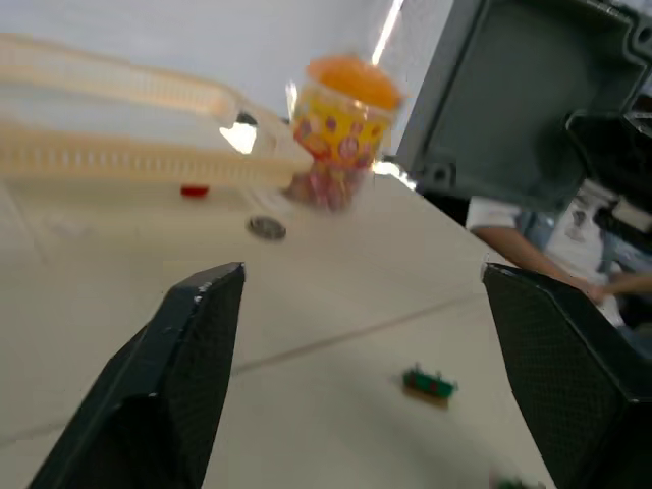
> How far is the spot at (541, 413) from me, looking through this camera? Reply in plain English.
The depth is 74 mm.
> Give me the difference in range between the spot at (48, 222) and the spot at (542, 280), the first being farther. Reply in plain English.
Depth difference is 272 mm.
> The spot at (586, 40) and the spot at (552, 447): which is further from the camera? Reply in plain English.
The spot at (586, 40) is deeper.
> Of the spot at (292, 136) and the spot at (208, 318), which sits deeper in the scene? Reply in plain English.
The spot at (292, 136) is the more distant one.
> Q: distance between the spot at (208, 318) and the spot at (542, 280)? Reply in plain English.
Around 66 mm.
> From the spot at (48, 222), how far is the spot at (586, 40)? Reply in plain English.
1113 mm
